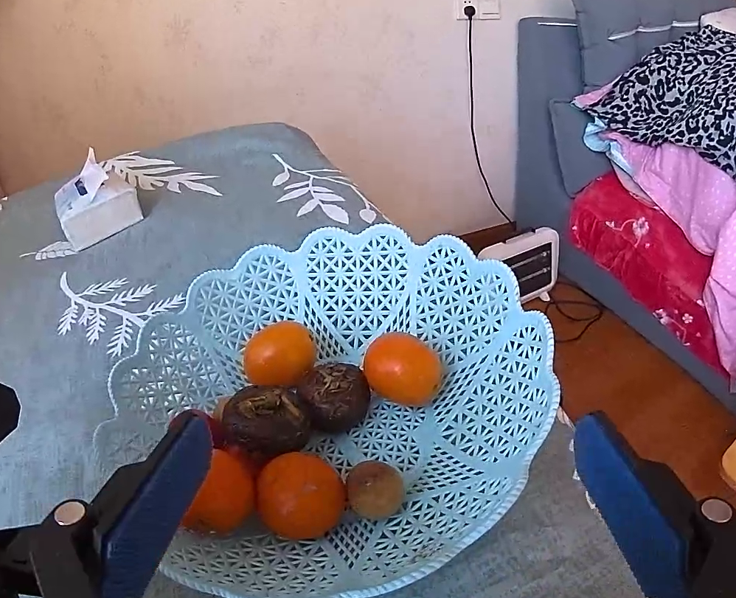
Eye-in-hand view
distance from camera to the small heater at (529, 261): 1.37 m.
the spot at (467, 113) distance from lens: 1.44 m.
the tissue box at (99, 208) / the spot at (286, 49) distance: 0.93 m.
the tissue box at (99, 208) behind the small brownish fruit at (375, 488) (depth): 0.25 m.
the spot at (569, 65) depth from viewpoint: 1.31 m.
front-most of the spot at (83, 29), the spot at (345, 388): The spot at (345, 388).
depth reading for the pale blue lattice basket at (469, 324): 0.24 m.
depth order the spot at (513, 83) vs the spot at (286, 49) - farther: The spot at (513, 83).
